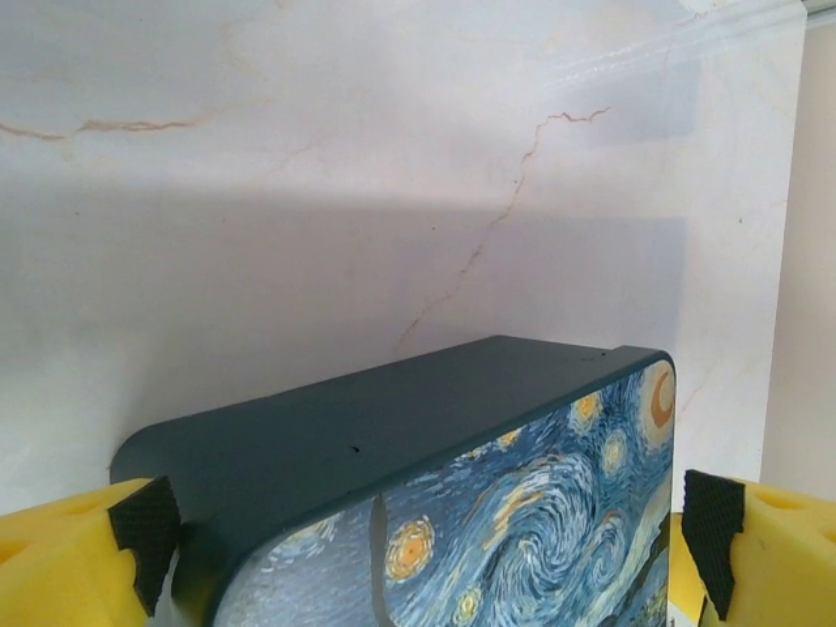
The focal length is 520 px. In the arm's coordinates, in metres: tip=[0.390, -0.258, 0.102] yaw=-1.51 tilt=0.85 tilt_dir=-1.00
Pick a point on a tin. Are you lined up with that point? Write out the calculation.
Tin: pixel (392, 444)
Where the gripper would land if it went straight down: (402, 493)
Offset right in the picture ≈ 0.007 m
Offset up in the picture ≈ 0.006 m
Picture right, in the arm's axes = (cos(yaw), sin(yaw)) = (cos(-1.51), sin(-1.51)) = (0.061, -0.998)
Picture up, in the arm's axes = (-sin(yaw), cos(yaw)) = (0.998, 0.061)
Move = offset right · picture right + offset up · picture up = 0.007 · (0.061, -0.998) + 0.006 · (0.998, 0.061) = (0.006, -0.007) m
New position = tip + move = (0.390, -0.258) + (0.006, -0.007) = (0.396, -0.265) m
Length of the move = √(0.006² + (-0.007)²) = 0.009 m
Lined up (within 0.02 m)? 0.009 < 0.02, so yes
